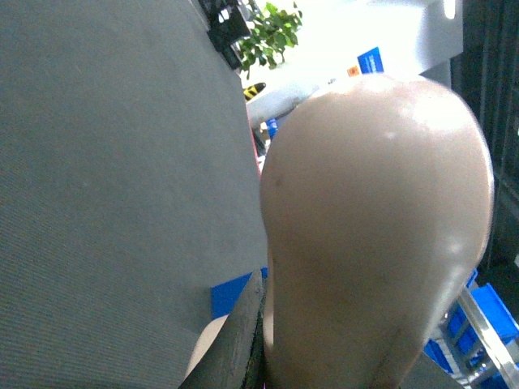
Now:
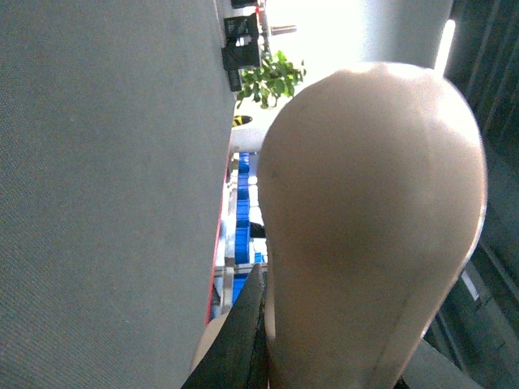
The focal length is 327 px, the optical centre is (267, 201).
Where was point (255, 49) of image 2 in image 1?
[239, 20]
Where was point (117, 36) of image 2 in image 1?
[97, 79]
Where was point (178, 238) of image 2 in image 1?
[230, 241]
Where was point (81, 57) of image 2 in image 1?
[70, 120]
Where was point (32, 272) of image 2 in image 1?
[104, 339]
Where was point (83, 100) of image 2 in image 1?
[88, 159]
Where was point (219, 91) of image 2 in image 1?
[220, 77]
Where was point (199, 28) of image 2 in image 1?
[176, 24]
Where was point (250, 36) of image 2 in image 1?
[230, 6]
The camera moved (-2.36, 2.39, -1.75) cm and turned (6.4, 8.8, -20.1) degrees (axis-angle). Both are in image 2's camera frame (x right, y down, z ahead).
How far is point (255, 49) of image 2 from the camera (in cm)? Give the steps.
Match in image 1: (239, 20)
Lens distortion: small
Without the rotation = (239, 20) rotated by (-6.4, -8.8, 20.1) degrees = (247, 56)
Disparity in x = 247 - 255 = -8 px, too small to triangulate
Depth by eye ≈ 111.3 cm
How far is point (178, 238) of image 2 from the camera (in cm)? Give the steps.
Match in image 1: (230, 241)
Lens distortion: small
Without the rotation = (230, 241) rotated by (-6.4, -8.8, 20.1) degrees = (159, 255)
Disparity in x = 159 - 178 = -19 px
Pixels from centre = 159 - 267 = -108 px
Depth = (focal length · move right - pixels from centre · move ahead) / disparity = (327 · (-2.36) - (-108) · (-1.75)) / (-19) = (-771.72 - 189) / (-19) = -960.72 / (-19) = 50.6 cm
